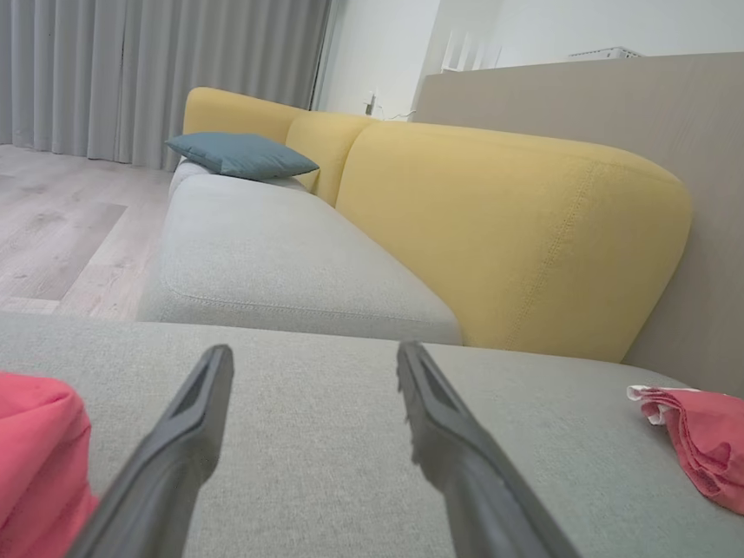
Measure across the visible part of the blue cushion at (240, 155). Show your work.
Physical size ≈ 54.4 cm
Opposite edges: (178, 152), (310, 159)
Apparent size = sqrt((310 - 178)^2 + (159 - 152)^2) = 132 px
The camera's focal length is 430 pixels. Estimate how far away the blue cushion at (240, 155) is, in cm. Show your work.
Depth = focal length * physical size / apparent size = 430 * 54.4 / 132 = 177.2 cm
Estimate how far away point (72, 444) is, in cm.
19.9
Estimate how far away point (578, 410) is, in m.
0.450
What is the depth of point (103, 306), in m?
1.201
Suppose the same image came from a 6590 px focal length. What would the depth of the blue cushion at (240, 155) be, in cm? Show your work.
Depth = focal length * physical size / apparent size = 6590 * 54.4 / 132 = 2715.9 cm
